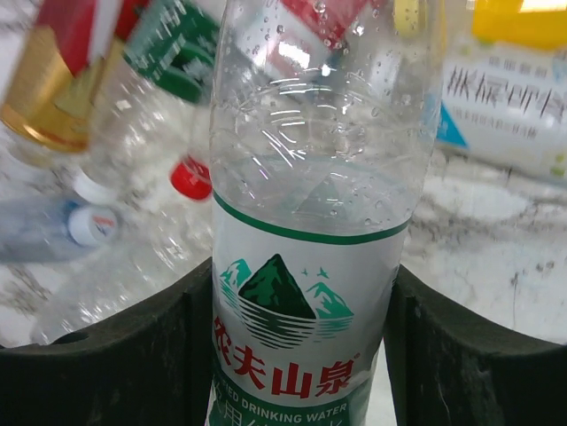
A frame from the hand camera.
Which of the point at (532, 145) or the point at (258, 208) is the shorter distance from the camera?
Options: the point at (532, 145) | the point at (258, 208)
the point at (258, 208)
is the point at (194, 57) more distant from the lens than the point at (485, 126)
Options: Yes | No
Yes
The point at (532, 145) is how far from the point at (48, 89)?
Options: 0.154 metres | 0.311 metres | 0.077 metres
0.311 metres
